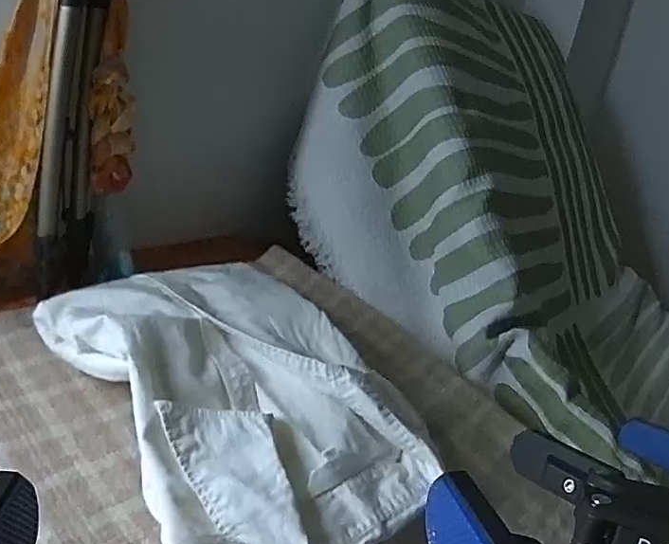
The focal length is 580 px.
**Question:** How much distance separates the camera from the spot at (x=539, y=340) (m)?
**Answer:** I'd estimate 0.565 m.

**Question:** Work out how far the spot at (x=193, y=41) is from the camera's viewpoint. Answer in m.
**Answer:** Roughly 0.519 m from the viewpoint.

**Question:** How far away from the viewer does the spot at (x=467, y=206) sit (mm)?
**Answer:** It's about 585 mm away.

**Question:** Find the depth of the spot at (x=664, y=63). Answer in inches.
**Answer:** About 41.1 in.

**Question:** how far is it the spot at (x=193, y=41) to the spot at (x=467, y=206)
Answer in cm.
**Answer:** approx 31.4 cm

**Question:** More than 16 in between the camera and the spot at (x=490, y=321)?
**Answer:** Yep.

